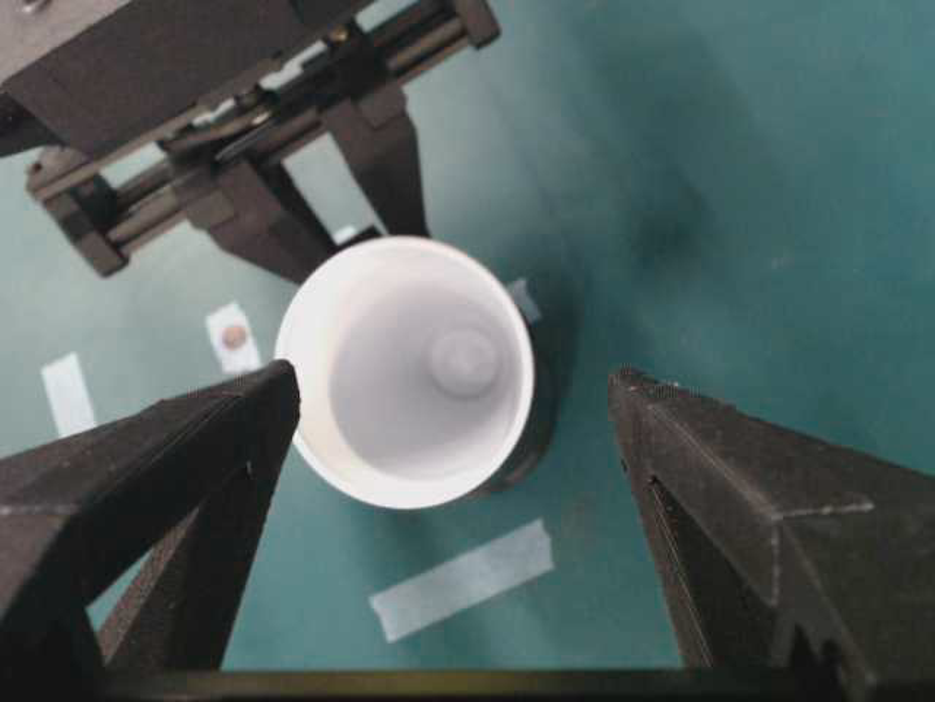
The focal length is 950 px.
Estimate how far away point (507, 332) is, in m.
0.295
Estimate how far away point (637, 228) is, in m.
0.364
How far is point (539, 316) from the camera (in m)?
0.367
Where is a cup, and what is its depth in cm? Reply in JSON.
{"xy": [411, 380], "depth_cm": 35.0}
